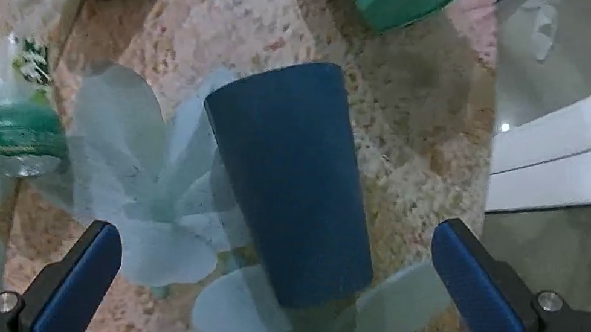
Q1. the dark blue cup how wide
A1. 6.2 centimeters

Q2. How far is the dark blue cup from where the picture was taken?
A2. 16.5 centimeters

